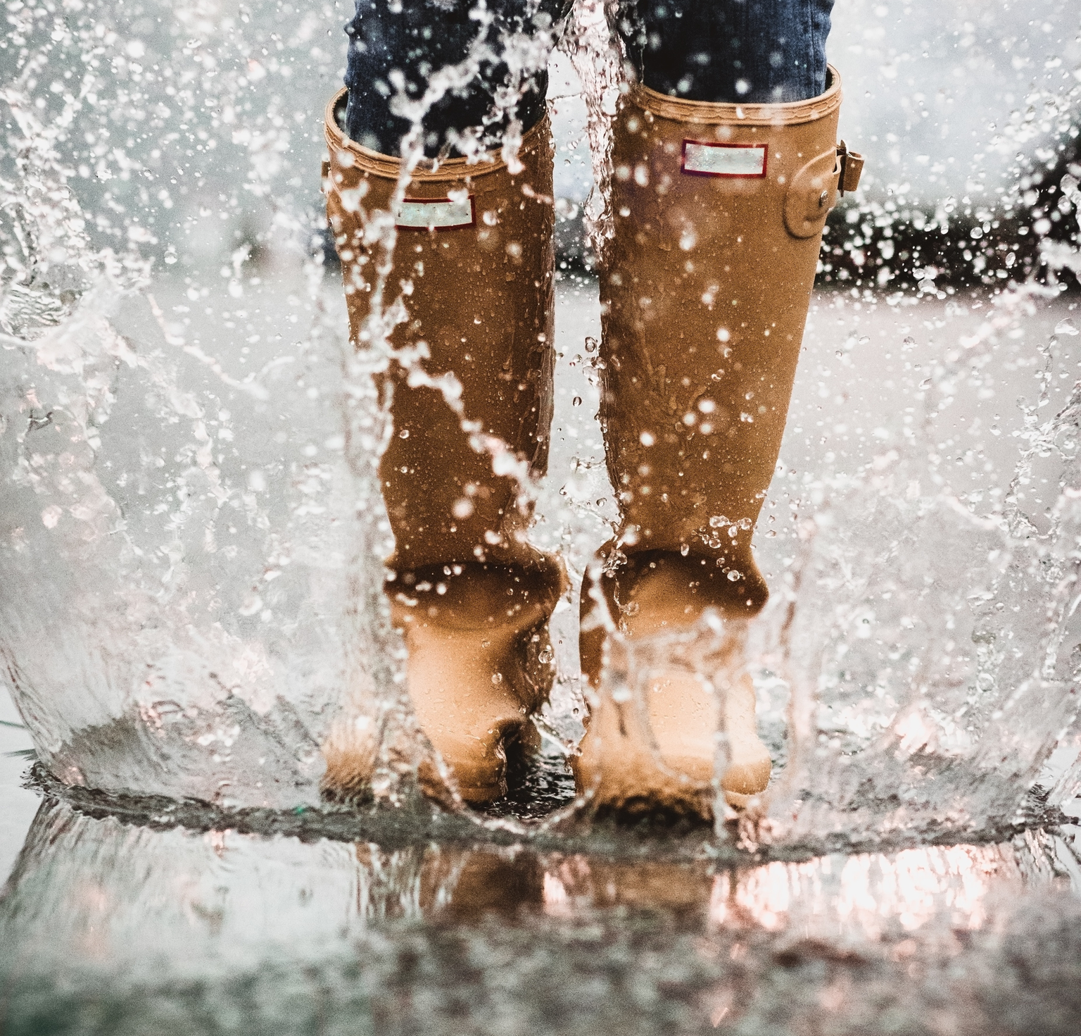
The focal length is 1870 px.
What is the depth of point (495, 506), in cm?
114.6
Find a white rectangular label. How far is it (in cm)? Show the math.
Pixel: (724, 159)
Edge pixels: (683, 158), (764, 160)
Size in pixels = sqrt((764 - 683)^2 + (160 - 158)^2) = 81 px
True size ≈ 4.5 cm
Distance from the camera = focal length * true size / size in pixels = 1870 * 4.5 / 81 = 103.9 cm
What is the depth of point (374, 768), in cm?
104.8
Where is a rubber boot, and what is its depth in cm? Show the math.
Pixel: (699, 409)
Edge pixels: (656, 803), (732, 106)
Size in pixels = sqrt((732 - 656)^2 + (803 - 106)^2) = 701 px
True size ≈ 40.3 cm
Distance from the camera = focal length * true size / size in pixels = 1870 * 40.3 / 701 = 107.5 cm
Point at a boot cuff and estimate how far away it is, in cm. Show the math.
Pixel: (426, 165)
Edge pixels: (326, 146), (542, 146)
Size in pixels = 542 - 326 = 216 px
True size ≈ 12.2 cm
Distance from the camera = focal length * true size / size in pixels = 1870 * 12.2 / 216 = 105.6 cm
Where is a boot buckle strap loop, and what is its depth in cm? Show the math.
Pixel: (812, 195)
Edge pixels: (794, 237), (832, 147)
Size in pixels = sqrt((832 - 794)^2 + (237 - 147)^2) = 98 px
True size ≈ 5.5 cm
Distance from the camera = focal length * true size / size in pixels = 1870 * 5.5 / 98 = 104.9 cm
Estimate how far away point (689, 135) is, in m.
1.028
